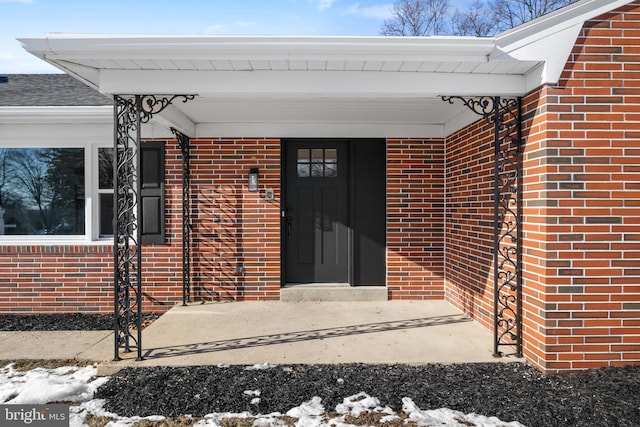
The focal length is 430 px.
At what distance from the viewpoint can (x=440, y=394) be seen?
3275 mm

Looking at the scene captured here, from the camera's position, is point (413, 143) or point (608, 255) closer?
point (608, 255)

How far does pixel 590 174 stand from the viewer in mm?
3582

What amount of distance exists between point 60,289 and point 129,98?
134 inches

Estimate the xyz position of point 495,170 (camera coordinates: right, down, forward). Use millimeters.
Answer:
(1633, -400, 3984)

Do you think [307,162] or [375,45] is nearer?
[375,45]

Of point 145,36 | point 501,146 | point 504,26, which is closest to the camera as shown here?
point 145,36

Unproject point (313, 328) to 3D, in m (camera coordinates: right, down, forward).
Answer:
(-0.07, 1.29, 4.79)

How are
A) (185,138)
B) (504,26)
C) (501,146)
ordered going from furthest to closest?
(504,26) > (185,138) > (501,146)

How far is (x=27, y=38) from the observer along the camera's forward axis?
3303 mm

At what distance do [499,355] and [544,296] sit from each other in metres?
0.75

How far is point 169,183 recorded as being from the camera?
605 cm

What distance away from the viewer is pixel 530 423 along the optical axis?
2.90m

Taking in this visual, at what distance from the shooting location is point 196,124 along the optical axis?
6.00 m

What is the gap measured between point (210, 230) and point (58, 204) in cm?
223

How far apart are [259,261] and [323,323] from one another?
5.17ft

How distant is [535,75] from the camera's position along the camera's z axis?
3635mm

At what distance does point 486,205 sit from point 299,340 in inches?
100

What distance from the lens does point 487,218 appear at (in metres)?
4.77

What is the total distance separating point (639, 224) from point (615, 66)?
134 centimetres

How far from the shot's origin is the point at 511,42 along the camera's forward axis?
347 centimetres

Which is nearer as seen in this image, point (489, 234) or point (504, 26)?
point (489, 234)

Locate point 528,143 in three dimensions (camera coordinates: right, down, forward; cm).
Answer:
(186, -63, 383)
